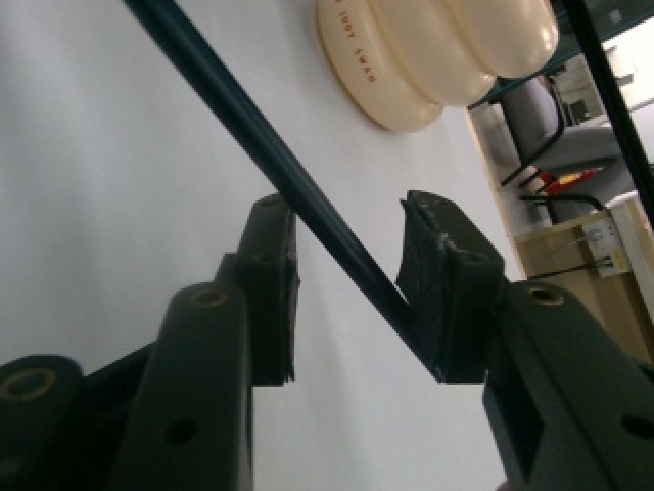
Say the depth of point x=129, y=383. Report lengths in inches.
2.6 in or so.
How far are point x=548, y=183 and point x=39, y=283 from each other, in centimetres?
408.7 cm or so.
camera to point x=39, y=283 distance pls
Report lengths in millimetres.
Around 101 mm.
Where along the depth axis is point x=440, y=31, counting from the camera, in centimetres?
Somewhere near 20.4 cm.
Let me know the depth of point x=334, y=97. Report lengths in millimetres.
Maybe 232 mm.
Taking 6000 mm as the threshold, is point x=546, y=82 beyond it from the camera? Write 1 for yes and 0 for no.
0
